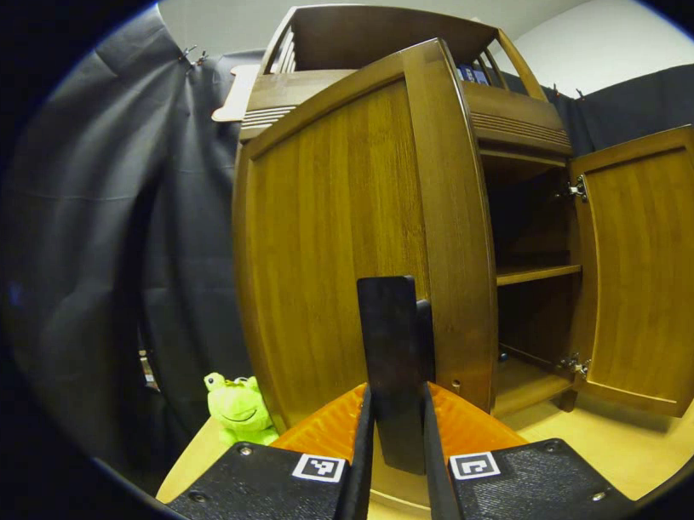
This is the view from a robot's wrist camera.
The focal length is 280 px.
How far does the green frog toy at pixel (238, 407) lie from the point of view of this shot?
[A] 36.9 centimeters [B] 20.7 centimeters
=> [A]
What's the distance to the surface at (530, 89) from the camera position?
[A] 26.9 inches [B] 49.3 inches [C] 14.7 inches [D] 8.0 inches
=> [C]
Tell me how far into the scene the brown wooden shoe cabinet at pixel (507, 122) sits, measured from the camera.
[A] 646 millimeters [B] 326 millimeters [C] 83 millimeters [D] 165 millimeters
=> [B]
